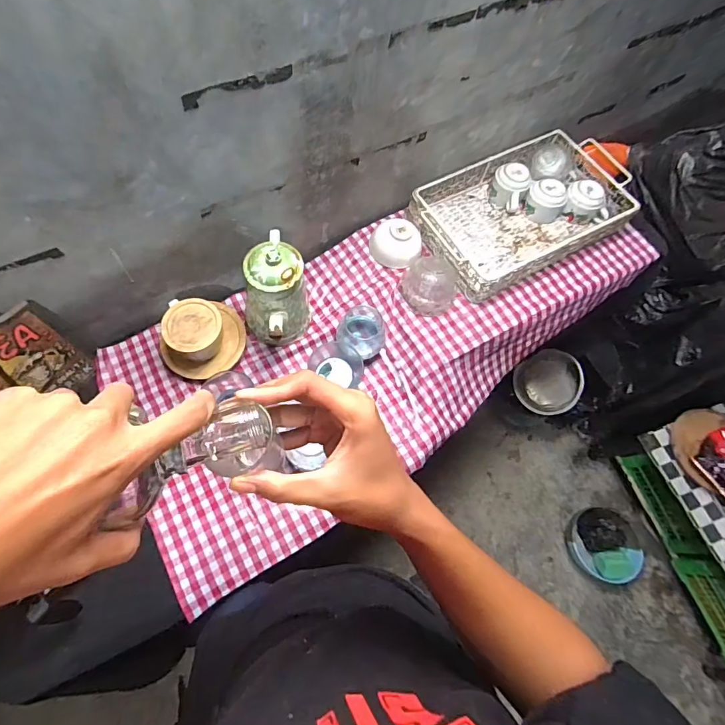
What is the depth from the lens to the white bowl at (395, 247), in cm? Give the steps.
Opposite edges: (369, 243), (422, 243)
True span across the line of sight ~ 11.1 cm
Span in the image = 422 - 369 = 53 px
Focal length ~ 430 px
Depth = focal length * true span / span in the image = 430 * 11.1 / 53 = 90.1 cm
